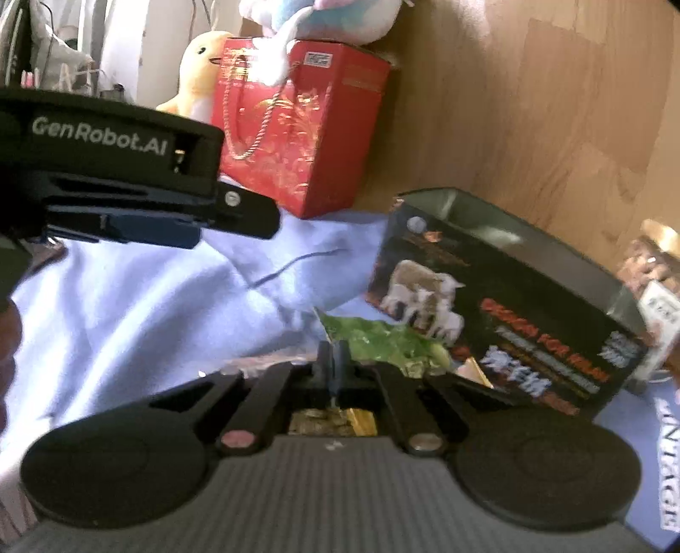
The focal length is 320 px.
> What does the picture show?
A close view past a black gripper shows packets, a dark open box, a red bag, and plush toys on a blue cloth.
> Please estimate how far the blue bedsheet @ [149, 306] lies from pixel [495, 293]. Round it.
Roughly 22 centimetres.
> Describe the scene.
A black gripper reaches over a blue cloth toward some small packets, one of them green. Behind them are an open dark box with pictures of sheep on it, a red gift bag with plush toys around it, and a jar at the right edge. A wood-grain surface fills much of the background.
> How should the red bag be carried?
Clear away the plush toy resting on top, then lift the bag by its rope handle while keeping it upright.
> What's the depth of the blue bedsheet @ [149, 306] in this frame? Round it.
Roughly 18 centimetres.
